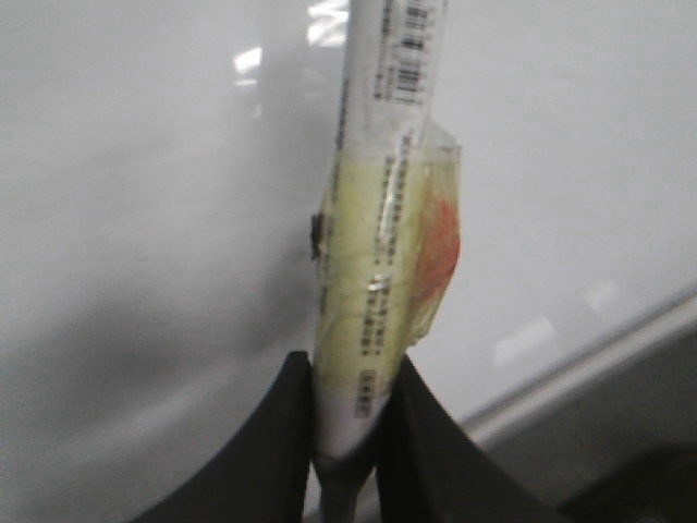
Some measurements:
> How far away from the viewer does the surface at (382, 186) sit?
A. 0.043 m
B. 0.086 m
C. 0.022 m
B
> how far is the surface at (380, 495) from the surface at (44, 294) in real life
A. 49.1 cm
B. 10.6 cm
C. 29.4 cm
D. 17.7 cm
B
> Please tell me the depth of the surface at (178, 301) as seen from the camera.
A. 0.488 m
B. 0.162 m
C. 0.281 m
B
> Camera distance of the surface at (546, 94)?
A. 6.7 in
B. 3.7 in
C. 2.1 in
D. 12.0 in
A
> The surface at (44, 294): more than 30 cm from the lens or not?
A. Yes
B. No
B
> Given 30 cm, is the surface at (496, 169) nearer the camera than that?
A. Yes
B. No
A
